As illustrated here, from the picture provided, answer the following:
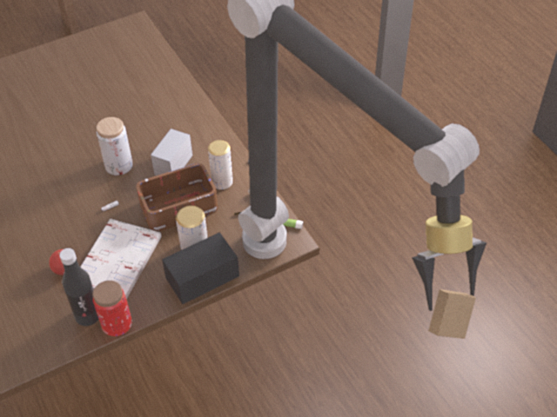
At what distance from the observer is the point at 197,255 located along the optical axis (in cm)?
193.7

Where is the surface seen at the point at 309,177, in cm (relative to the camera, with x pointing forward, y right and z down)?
(320.8, 11.7, -11.7)

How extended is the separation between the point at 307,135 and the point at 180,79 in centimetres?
99.3

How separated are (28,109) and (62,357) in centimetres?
82.7

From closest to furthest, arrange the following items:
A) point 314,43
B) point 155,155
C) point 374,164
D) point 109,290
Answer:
point 314,43 < point 109,290 < point 155,155 < point 374,164

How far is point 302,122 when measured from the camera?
3402mm

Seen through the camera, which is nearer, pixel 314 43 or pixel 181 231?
pixel 314 43

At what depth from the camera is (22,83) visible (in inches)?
96.18

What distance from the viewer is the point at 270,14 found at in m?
1.479

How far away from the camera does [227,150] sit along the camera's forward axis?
6.813ft

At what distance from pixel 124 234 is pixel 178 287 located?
0.249 metres

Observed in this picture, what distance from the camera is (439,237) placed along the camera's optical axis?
1.539 metres

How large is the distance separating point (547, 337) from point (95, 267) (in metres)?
1.529

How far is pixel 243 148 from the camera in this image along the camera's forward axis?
89.15 inches

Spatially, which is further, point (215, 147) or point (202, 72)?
point (202, 72)

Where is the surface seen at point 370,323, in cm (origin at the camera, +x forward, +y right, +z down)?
(278.8, 30.2, 38.0)

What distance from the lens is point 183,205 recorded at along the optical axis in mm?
2050
